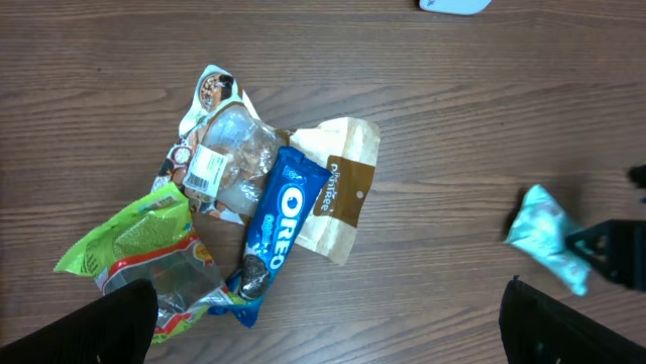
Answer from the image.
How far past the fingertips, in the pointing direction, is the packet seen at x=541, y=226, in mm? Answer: 264 millimeters from the fingertips.
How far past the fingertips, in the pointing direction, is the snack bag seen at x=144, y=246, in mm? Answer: 180 millimeters from the fingertips.
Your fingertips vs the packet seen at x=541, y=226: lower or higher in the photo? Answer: The fingertips are lower in the photo.
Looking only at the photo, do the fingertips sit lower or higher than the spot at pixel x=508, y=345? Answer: In the photo, the fingertips appear higher than the spot at pixel x=508, y=345.
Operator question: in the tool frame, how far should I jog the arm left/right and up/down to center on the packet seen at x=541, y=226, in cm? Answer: It's 26.6 centimeters right and 15.1 centimeters down in the gripper's frame.
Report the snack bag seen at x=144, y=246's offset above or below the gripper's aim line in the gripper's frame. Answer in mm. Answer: You'd move 118 millimeters down.
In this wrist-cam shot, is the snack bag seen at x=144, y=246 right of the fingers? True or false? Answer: false
